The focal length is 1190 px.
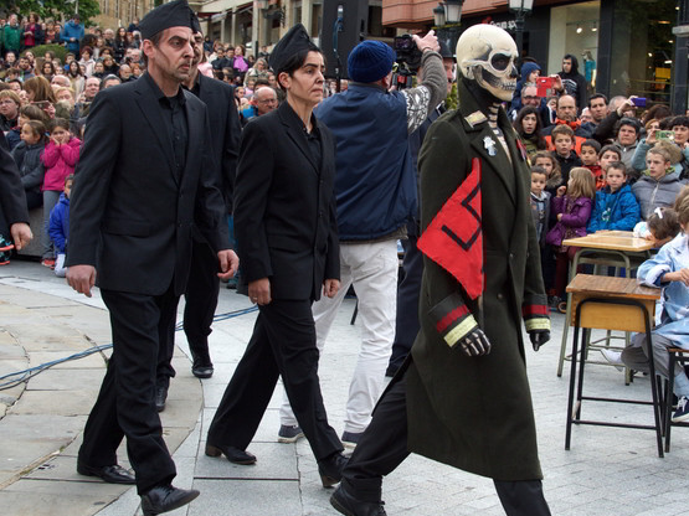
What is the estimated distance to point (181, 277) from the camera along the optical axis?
5.34 meters

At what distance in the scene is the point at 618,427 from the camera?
6.71 metres

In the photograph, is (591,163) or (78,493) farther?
(591,163)

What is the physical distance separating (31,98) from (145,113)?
10449 mm

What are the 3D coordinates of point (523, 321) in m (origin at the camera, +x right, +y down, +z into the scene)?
(0.74, 0.26, 4.89)

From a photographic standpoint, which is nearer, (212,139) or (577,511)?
(577,511)

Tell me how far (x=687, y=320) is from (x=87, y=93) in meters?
12.6

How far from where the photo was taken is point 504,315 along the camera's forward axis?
4.43 meters

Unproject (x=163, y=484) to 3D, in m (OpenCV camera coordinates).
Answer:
(-0.74, 0.93, 4.99)

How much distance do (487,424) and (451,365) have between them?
10.0 inches

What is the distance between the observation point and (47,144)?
1407 centimetres

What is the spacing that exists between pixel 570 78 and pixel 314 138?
1241cm

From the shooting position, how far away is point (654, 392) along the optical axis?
6389 millimetres

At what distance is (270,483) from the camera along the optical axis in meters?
5.60

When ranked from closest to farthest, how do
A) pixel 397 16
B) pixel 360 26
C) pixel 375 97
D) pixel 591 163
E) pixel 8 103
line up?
pixel 375 97, pixel 360 26, pixel 591 163, pixel 8 103, pixel 397 16

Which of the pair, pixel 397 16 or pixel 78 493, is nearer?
pixel 78 493

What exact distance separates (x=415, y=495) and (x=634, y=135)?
794 centimetres

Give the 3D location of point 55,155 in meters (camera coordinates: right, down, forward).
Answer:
(-3.28, -1.17, 13.80)

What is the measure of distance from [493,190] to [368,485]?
135cm

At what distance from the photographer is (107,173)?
198 inches

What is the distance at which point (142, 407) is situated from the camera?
16.3 feet

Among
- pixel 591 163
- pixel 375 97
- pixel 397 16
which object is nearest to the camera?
pixel 375 97

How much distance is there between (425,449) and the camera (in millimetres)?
4521
